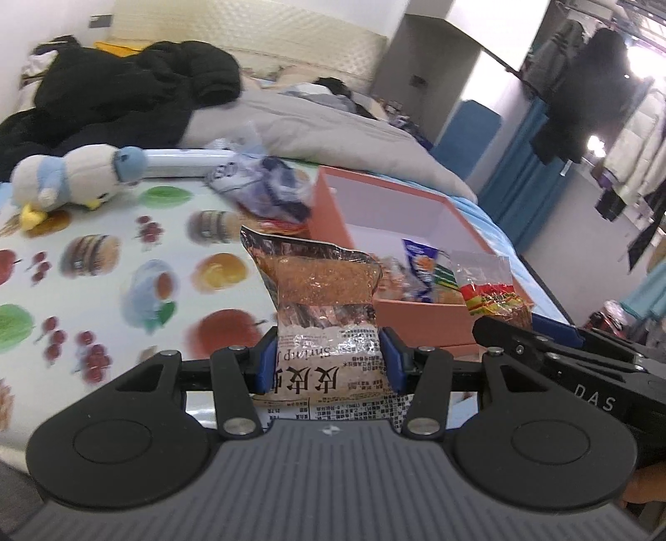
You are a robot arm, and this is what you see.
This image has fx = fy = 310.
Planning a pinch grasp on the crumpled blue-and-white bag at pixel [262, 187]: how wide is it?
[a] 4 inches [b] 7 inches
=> [a]
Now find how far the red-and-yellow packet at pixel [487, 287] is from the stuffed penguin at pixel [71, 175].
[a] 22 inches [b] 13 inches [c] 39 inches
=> [a]
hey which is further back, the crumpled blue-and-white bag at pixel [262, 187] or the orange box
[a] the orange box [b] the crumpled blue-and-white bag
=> [b]
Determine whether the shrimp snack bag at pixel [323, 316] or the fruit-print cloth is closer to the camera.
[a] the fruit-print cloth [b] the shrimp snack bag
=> [b]
